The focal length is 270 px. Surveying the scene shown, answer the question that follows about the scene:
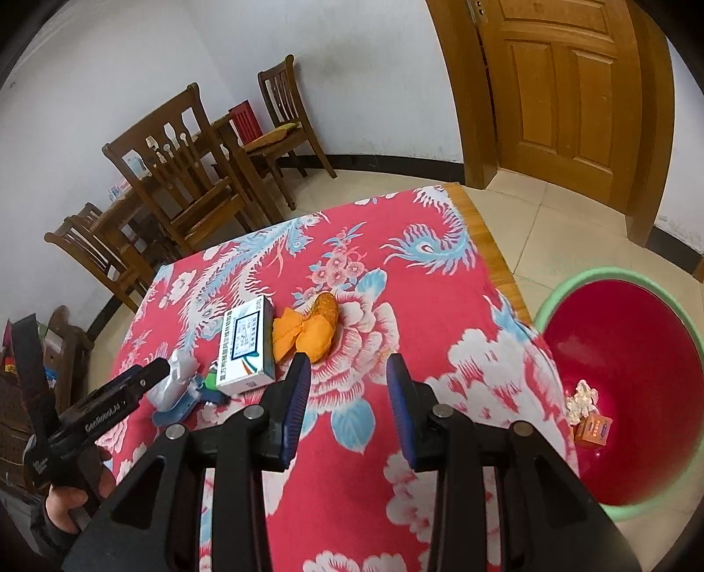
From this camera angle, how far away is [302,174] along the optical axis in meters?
1.953

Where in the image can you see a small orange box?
(594,431)

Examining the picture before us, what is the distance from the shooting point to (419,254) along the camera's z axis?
25.7cm

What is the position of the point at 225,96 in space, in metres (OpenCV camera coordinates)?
(-1.166, -1.830, 1.847)

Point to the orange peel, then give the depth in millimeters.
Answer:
(308, 330), 207 millimeters

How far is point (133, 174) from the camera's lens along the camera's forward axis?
2.236ft

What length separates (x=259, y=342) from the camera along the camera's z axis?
212mm

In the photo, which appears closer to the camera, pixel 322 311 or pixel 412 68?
pixel 322 311

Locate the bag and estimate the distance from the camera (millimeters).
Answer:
(176, 374), 222 millimeters

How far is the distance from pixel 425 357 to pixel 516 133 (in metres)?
1.417

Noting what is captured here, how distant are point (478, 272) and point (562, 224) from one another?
107.7 cm

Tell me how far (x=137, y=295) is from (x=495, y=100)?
2788 mm

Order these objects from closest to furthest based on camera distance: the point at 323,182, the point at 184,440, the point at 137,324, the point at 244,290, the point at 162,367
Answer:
the point at 184,440 < the point at 162,367 < the point at 244,290 < the point at 137,324 < the point at 323,182

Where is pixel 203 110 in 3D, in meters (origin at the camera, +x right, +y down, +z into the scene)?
(-0.550, -0.681, 0.737)

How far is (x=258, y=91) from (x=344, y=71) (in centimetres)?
90.4

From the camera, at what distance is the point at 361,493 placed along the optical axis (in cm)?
13.8

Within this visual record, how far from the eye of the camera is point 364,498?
0.135 metres

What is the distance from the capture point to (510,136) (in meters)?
1.042

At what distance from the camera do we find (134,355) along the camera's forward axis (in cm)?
31.4

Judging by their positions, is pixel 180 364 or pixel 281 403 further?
pixel 180 364
